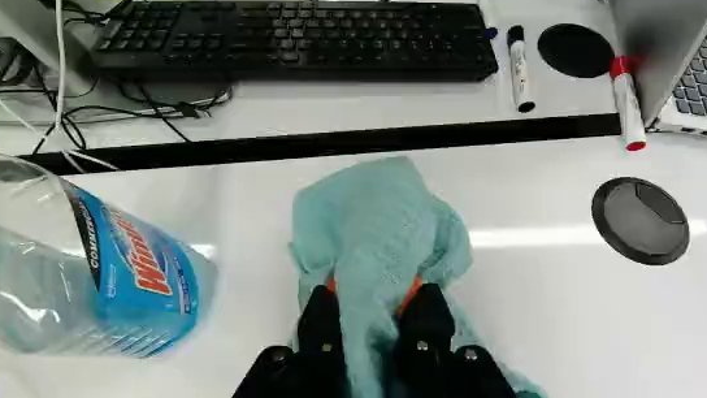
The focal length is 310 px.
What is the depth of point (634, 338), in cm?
25.2
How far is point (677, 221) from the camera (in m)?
0.288
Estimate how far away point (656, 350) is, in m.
0.249
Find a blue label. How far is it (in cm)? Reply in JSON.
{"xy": [142, 269], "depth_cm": 20.3}
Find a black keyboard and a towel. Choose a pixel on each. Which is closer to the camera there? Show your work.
Black keyboard: at (213, 40), depth ≈ 33.2 cm
Towel: at (369, 226), depth ≈ 13.0 cm
Compare the depths: 13.0 < 33.2
Answer: towel
